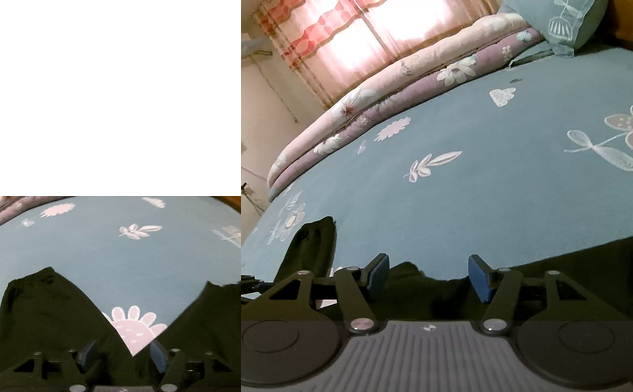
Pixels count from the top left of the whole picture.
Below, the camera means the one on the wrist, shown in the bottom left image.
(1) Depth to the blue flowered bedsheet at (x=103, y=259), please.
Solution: The blue flowered bedsheet at (x=103, y=259) sits 0.327 meters from the camera.
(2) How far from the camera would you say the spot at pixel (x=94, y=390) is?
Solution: The distance from the camera to the spot at pixel (x=94, y=390) is 0.060 meters.
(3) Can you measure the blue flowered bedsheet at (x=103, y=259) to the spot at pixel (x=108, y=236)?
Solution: The spot at pixel (x=108, y=236) lies at a distance from the blue flowered bedsheet at (x=103, y=259) of about 0.098 meters.
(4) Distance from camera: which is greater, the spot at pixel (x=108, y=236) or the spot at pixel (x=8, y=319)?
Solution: Checking the spot at pixel (x=108, y=236) against the spot at pixel (x=8, y=319), the farther from the camera turns out to be the spot at pixel (x=108, y=236).
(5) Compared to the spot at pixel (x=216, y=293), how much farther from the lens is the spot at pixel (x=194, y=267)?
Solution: The camera's distance to the spot at pixel (x=194, y=267) is greater than its distance to the spot at pixel (x=216, y=293) by 0.079 meters.
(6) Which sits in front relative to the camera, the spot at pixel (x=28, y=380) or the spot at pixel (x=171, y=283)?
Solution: In the comparison between the spot at pixel (x=28, y=380) and the spot at pixel (x=171, y=283), the closer to the camera is the spot at pixel (x=28, y=380).
